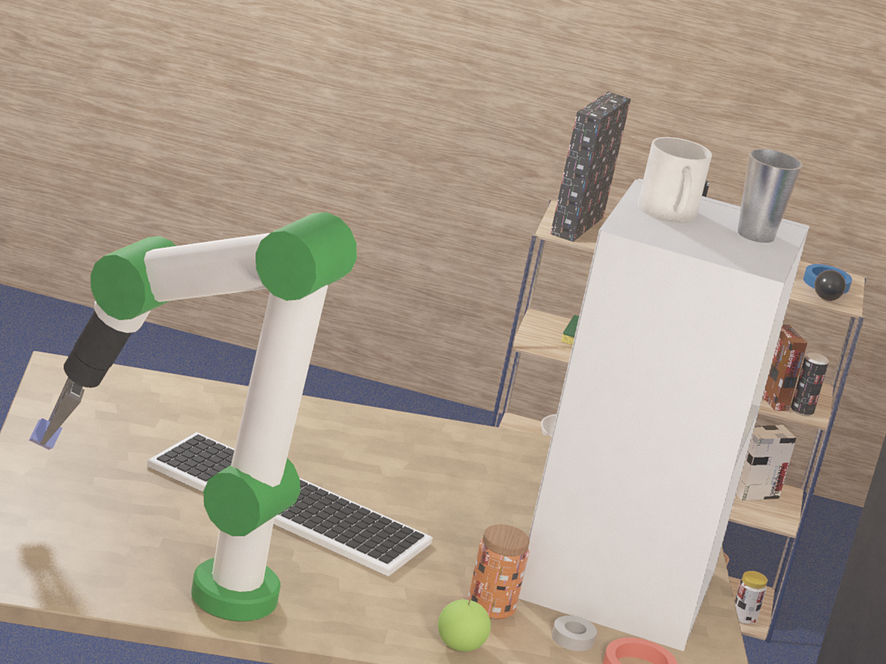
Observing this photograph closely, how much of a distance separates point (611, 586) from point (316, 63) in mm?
2653

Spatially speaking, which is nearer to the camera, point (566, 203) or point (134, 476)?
point (134, 476)

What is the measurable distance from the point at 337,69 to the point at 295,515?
2.43 metres

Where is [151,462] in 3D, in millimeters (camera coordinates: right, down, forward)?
(-444, 199, 3304)

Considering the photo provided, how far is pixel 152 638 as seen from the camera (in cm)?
293.2

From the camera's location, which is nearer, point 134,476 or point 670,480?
point 670,480

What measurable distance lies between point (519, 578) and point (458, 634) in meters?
0.15

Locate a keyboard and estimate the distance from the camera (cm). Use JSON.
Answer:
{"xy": [310, 510], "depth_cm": 324.9}

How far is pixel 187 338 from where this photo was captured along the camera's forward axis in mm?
5818

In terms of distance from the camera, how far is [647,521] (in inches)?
120.38

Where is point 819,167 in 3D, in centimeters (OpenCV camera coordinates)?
(92.6, -40.5, 532.2)

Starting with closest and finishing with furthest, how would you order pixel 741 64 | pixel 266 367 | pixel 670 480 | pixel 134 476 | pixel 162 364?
pixel 266 367 < pixel 670 480 < pixel 134 476 < pixel 741 64 < pixel 162 364

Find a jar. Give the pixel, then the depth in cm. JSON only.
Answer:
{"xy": [500, 570], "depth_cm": 305.9}

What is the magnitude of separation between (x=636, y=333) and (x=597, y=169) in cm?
175.6

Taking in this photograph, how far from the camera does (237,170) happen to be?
564.1cm

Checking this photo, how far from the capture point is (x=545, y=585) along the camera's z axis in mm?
3143

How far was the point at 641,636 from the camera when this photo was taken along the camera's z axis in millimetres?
3127

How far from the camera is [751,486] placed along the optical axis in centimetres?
493.3

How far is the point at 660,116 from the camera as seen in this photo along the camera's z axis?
210.84 inches
